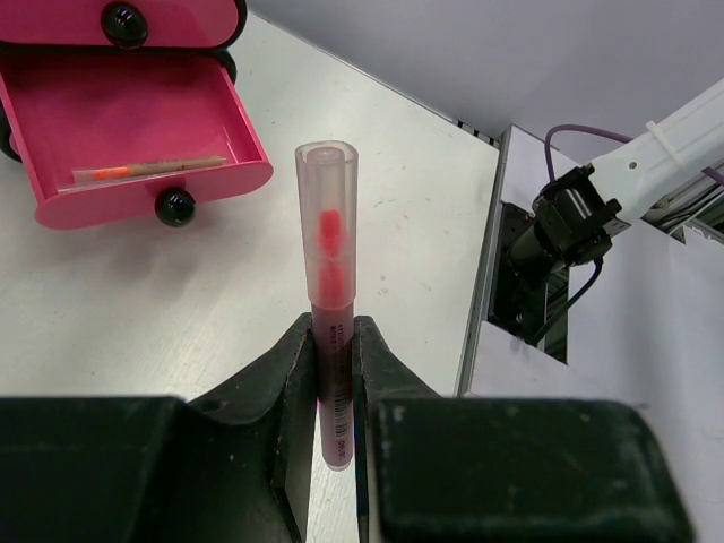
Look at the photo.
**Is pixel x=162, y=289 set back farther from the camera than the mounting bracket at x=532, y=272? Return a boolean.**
False

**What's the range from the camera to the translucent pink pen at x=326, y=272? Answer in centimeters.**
10.2 cm

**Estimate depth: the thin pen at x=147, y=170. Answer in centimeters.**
35.1 cm

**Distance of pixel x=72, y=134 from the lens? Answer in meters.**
0.348 m

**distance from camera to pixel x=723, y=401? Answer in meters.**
0.577 m

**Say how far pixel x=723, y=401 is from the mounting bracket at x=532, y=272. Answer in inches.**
12.8 in

